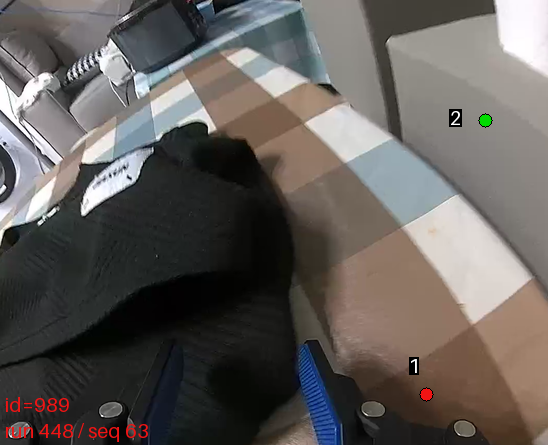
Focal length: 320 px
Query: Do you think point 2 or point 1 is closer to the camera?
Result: point 1
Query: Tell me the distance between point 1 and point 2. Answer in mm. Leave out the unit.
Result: 158
